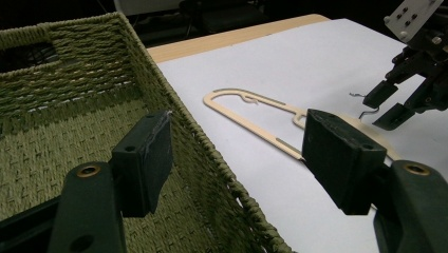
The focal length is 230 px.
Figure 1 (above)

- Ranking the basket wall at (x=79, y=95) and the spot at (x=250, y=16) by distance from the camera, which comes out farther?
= spot at (x=250, y=16)
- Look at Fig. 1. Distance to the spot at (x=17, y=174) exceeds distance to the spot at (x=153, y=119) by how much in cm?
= 16.7
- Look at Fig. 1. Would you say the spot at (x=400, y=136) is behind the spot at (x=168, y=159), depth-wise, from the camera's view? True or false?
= true
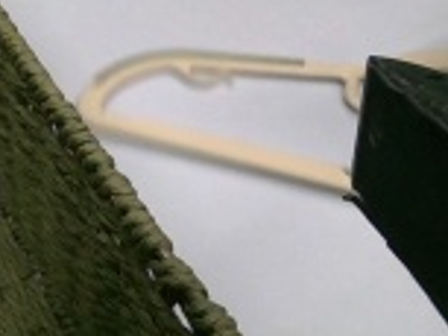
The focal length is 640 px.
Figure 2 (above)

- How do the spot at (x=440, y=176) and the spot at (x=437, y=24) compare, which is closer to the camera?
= spot at (x=440, y=176)
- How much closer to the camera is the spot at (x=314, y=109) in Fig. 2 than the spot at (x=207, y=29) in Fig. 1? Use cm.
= 76.6
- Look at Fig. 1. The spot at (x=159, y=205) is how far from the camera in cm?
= 24.3
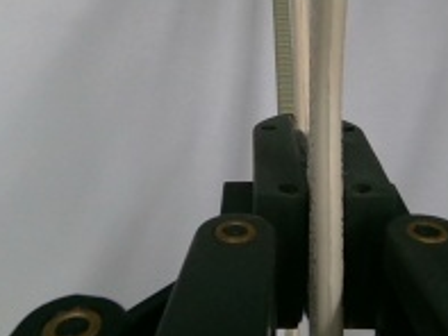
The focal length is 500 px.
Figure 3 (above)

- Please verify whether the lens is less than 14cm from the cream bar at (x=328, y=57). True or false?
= true
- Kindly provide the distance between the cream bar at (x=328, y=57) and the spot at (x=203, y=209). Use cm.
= 11.3
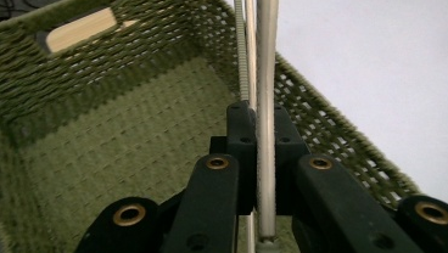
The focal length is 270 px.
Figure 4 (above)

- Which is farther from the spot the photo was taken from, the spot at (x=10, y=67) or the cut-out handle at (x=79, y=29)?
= cut-out handle at (x=79, y=29)
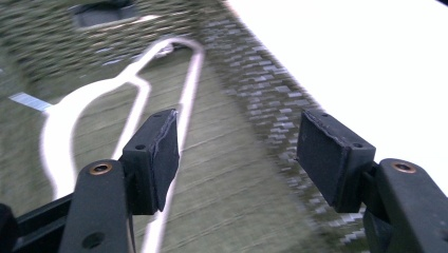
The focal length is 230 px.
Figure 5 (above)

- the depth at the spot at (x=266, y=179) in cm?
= 26.7
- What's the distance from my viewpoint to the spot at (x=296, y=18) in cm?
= 47.5
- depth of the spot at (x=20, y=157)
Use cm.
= 23.1
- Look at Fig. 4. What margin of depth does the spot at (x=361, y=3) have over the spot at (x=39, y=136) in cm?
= 10.9
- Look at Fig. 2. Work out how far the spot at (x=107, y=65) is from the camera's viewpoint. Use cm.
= 34.5
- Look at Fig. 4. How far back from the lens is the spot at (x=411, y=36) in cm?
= 39.7
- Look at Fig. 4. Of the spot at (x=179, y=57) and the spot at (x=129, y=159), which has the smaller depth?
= spot at (x=129, y=159)
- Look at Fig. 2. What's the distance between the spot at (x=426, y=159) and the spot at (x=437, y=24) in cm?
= 34.9
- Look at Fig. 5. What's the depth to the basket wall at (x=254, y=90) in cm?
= 26.9
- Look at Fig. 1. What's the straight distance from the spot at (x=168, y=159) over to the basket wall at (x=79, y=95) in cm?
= 31.9
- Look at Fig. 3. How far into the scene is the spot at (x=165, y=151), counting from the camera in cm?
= 18.7
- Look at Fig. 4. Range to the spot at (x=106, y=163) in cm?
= 30.4
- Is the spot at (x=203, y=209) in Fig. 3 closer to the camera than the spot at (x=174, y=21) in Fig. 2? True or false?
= true
